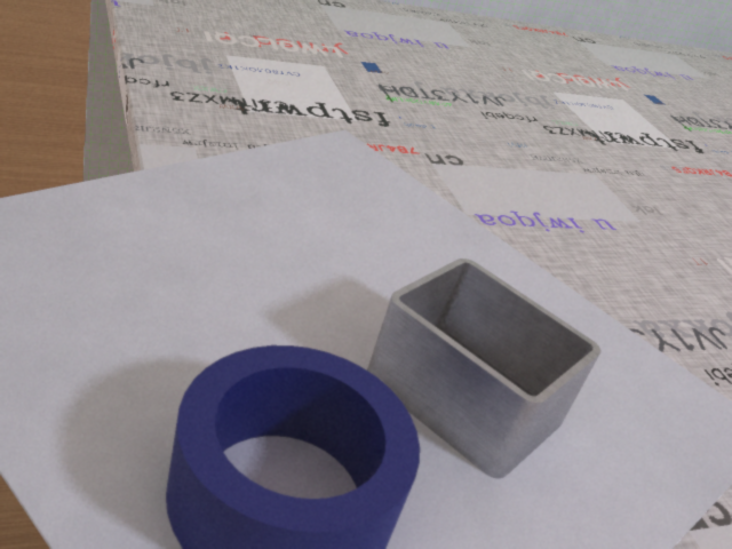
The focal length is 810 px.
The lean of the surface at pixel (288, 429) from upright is 0 degrees.
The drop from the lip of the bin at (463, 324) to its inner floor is 53 mm.
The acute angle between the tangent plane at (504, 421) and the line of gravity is 0 degrees.
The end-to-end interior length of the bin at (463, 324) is 90 mm.
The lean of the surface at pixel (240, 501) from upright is 90 degrees.
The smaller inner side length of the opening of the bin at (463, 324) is 68 mm.
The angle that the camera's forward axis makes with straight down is 56 degrees.
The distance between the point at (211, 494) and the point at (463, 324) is 226 mm.
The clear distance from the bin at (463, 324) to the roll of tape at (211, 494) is 43 mm.
